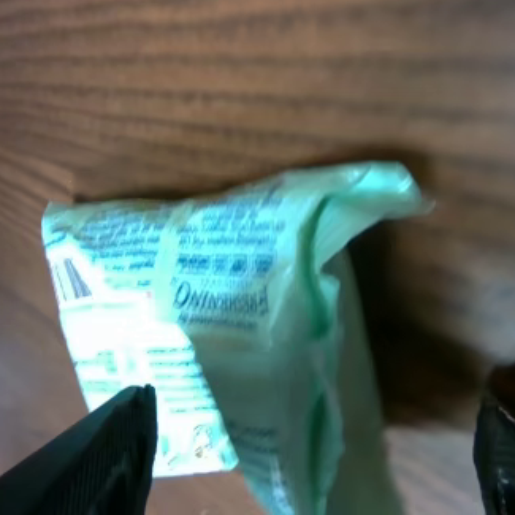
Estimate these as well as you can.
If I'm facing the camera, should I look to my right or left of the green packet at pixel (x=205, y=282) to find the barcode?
right
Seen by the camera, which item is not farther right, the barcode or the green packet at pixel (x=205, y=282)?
the barcode
